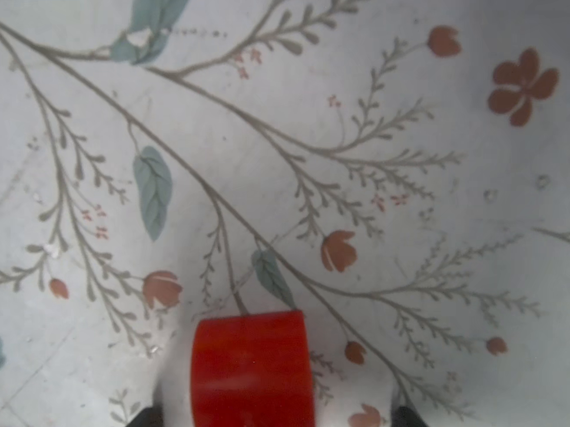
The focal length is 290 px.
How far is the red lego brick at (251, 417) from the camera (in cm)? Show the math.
Actual size ≈ 3.2 cm
Edge pixels: (194, 422), (314, 412)
Size in pixels = √((314 - 194)² + (422 - 412)²) = 120 px
Distance = focal length × actual size / size in pixels = 290 × 3.2 / 120 = 7.7 cm
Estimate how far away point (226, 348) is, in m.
0.079
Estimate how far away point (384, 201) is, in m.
0.082
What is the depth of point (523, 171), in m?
0.080
